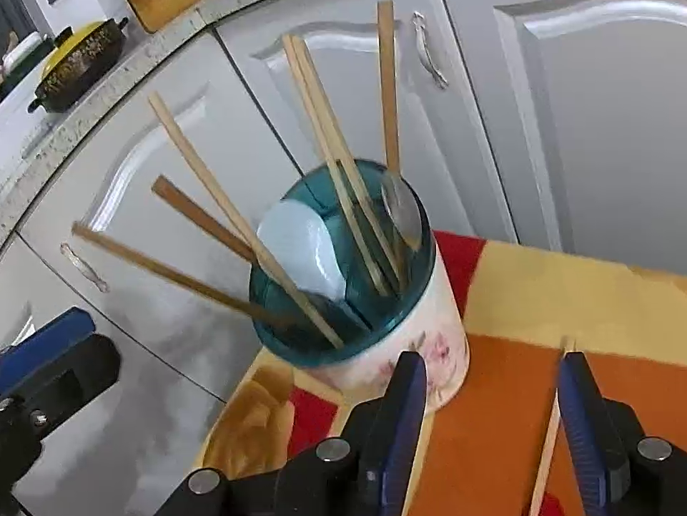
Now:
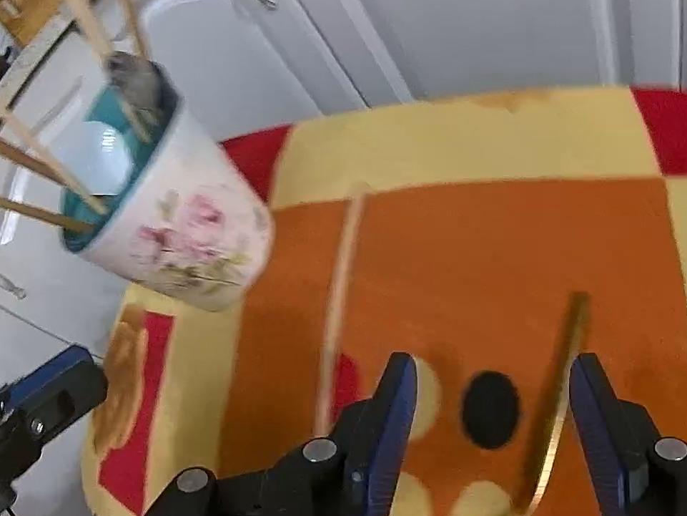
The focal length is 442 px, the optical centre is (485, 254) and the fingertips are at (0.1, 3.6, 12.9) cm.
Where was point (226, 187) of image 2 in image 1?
[454, 321]
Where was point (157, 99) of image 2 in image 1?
[422, 234]
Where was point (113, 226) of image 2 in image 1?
[361, 359]
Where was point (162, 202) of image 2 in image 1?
[412, 342]
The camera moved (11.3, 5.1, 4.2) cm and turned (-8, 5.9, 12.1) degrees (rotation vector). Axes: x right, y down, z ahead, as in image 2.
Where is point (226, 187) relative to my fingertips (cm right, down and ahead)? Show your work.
Same point in image 1: (454, 321)
Lens distortion: too large to triangulate
Depth: about 23.0 cm
Right of the camera: about -15.5 cm
Down from the camera: about -4.0 cm
From the fingertips = (right, down, depth) - fingertips = (-15.5, -4.0, 23.0) - (0.1, 3.6, 12.9) = (-15.6, -7.6, 10.1) cm
Would closing now pinch that exact spot? no
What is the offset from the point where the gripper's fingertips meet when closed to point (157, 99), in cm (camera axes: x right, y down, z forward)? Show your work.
Same point in image 1: (422, 234)
Lens distortion: too large to triangulate
Depth: about 17.6 cm
Right of the camera: about -17.4 cm
Down from the camera: about -8.3 cm
From the fingertips = (right, down, depth) - fingertips = (-17.4, -8.3, 17.6) - (0.1, 3.6, 12.9) = (-17.5, -11.9, 4.7) cm
Would closing now pinch that exact spot? no
